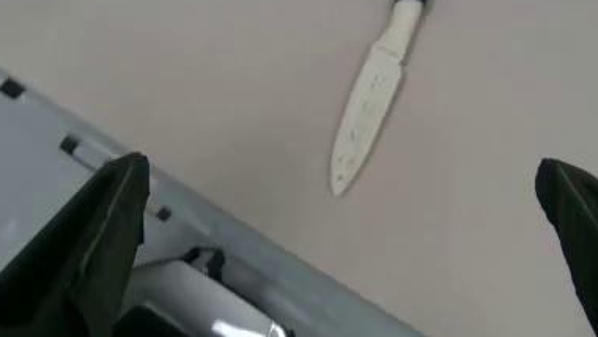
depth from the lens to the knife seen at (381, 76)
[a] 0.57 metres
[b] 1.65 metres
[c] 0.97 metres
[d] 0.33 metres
d
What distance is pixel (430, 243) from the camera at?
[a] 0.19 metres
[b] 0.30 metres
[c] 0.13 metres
b
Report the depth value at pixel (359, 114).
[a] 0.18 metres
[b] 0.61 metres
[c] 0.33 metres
c
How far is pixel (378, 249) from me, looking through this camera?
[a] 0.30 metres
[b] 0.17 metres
a
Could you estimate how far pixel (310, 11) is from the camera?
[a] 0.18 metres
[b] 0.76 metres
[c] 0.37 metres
c
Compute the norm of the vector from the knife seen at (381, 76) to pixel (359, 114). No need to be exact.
0.03 metres
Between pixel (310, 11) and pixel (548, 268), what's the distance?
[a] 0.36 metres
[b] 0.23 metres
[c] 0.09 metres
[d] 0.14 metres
b
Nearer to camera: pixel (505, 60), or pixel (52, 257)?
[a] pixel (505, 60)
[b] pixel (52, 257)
b
